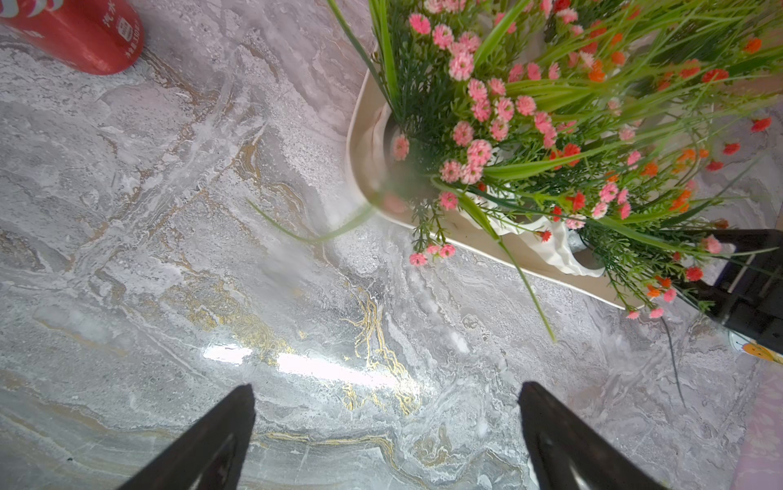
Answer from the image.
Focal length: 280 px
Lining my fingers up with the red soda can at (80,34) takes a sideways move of one hundred eighty-nine millimetres to the left.
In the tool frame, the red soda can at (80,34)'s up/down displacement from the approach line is one hundred eighteen millimetres up.
